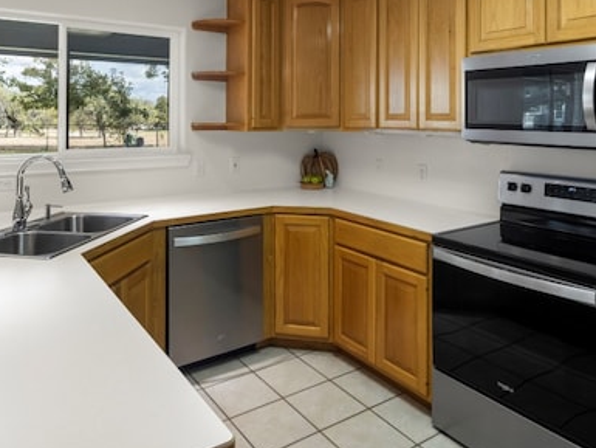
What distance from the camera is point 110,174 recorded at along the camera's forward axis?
301 centimetres

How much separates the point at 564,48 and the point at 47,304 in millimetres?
2052

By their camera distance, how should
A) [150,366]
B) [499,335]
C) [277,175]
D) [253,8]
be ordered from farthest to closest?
1. [277,175]
2. [253,8]
3. [499,335]
4. [150,366]

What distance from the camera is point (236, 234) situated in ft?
9.33

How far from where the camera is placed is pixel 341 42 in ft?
10.3

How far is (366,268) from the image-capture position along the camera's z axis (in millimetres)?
2747

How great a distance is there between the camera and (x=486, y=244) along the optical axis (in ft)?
7.02

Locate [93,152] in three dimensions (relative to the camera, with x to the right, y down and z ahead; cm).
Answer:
(-123, -43, 297)

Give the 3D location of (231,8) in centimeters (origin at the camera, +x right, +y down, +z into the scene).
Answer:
(-44, -142, 322)

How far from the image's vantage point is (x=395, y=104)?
2.86 m

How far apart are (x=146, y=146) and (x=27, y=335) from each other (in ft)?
7.27

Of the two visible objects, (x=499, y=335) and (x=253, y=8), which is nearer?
(x=499, y=335)

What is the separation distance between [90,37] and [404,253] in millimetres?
2209

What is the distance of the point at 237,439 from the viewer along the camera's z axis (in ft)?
7.58

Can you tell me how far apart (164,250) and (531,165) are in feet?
6.18

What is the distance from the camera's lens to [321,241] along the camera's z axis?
2.97 meters

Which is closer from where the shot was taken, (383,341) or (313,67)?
(383,341)

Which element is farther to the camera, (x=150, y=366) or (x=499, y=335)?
(x=499, y=335)

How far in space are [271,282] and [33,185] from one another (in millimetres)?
1462

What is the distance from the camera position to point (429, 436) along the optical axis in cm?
237

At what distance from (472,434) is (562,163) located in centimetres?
128

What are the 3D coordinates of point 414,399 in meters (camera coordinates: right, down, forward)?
(0.58, 0.88, 2.64)

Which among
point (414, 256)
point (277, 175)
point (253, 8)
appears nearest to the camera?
point (414, 256)
